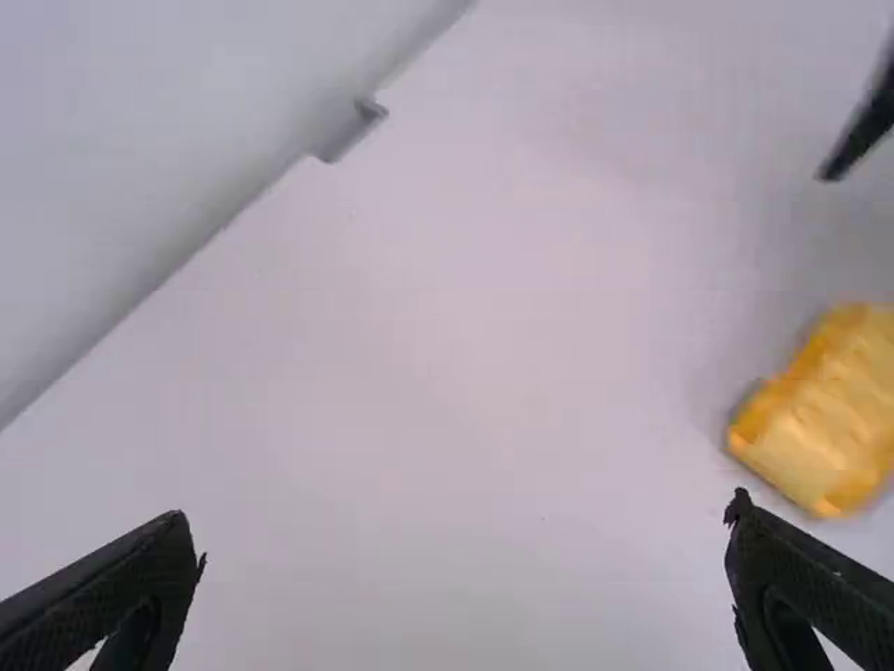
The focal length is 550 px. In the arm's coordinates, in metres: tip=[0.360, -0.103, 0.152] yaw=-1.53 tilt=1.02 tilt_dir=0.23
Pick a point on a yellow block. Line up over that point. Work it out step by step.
Yellow block: pixel (815, 429)
Going straight down, the gripper lands at: (583, 614)
Error right in the picture ≈ 0.106 m
Error up in the picture ≈ 0.062 m
Picture right, in the arm's axes = (cos(yaw), sin(yaw)) = (cos(-1.53), sin(-1.53)) = (0.041, -0.999)
Picture up, in the arm's axes = (-sin(yaw), cos(yaw)) = (0.999, 0.041)
Move = error right · picture right + error up · picture up = 0.106 · (0.041, -0.999) + 0.062 · (0.999, 0.041) = (0.066, -0.103) m
Target = tip + move = (0.360, -0.103) + (0.066, -0.103) = (0.426, -0.206) m
Length of the move = √(0.066² + (-0.103)²) = 0.122 m
Lined up before moving (within 0.02 m)? 0.122 ≥ 0.02, so no
